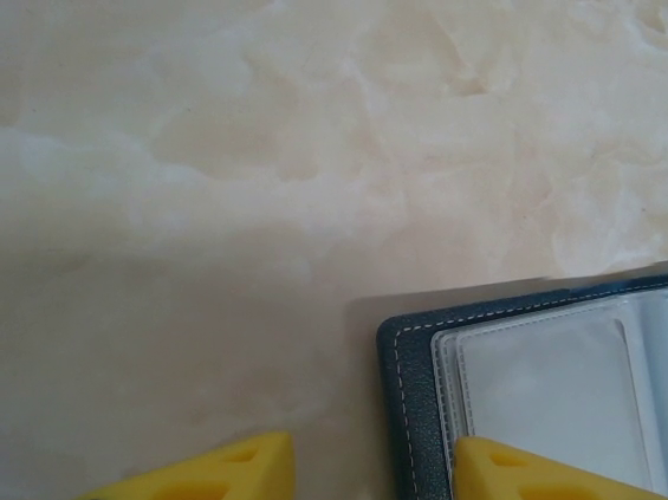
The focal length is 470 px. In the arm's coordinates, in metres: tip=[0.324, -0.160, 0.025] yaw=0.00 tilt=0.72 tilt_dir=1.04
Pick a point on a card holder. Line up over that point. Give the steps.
Card holder: at (414, 391)
Going straight down, the gripper lands at: (352, 446)
Gap right in the picture ~ 0.012 m
Gap up in the picture ~ 0.012 m
Picture right, in the arm's axes = (cos(yaw), sin(yaw)) = (cos(0.00), sin(0.00)) = (1.000, 0.000)
Picture up, in the arm's axes = (-sin(yaw), cos(yaw)) = (0.000, 1.000)
Move = gap right * picture right + gap up * picture up = 0.012 * (1.000, 0.000) + 0.012 * (0.000, 1.000) = (0.012, 0.012) m
Goal = tip + move = (0.324, -0.160) + (0.012, 0.012) = (0.336, -0.148) m
Length of the move = sqrt(0.012**2 + 0.012**2) = 0.017 m
Lined up already (within 0.02 m)? 0.017 < 0.02, so yes
